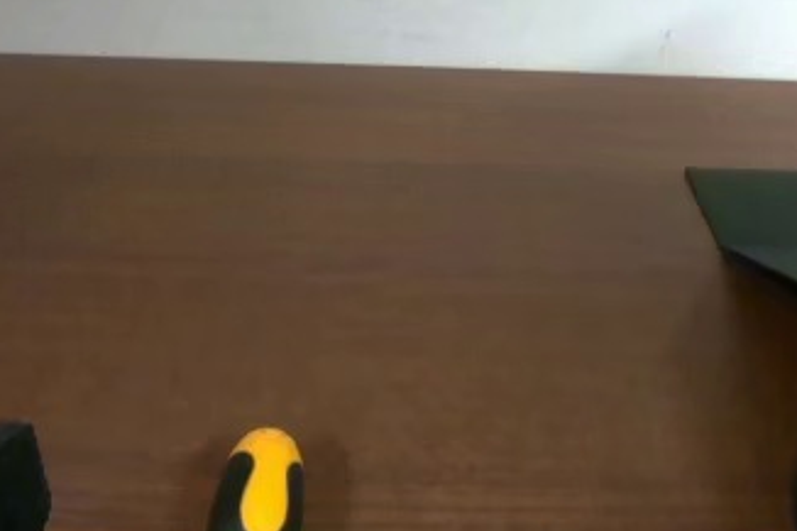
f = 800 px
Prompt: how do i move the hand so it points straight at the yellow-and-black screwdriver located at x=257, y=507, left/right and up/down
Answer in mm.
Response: Left by 52 mm; down by 130 mm

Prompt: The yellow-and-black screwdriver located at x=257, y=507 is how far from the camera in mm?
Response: About 248 mm

